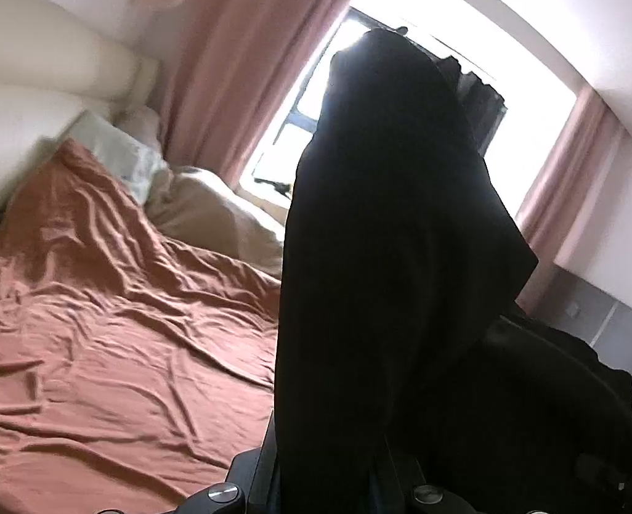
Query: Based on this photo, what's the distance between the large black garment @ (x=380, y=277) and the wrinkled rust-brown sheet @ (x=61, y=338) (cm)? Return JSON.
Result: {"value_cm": 69.9}
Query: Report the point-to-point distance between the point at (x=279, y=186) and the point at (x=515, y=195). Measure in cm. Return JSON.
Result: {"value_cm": 152.9}
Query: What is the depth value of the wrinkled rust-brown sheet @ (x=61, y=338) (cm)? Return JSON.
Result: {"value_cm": 57.3}
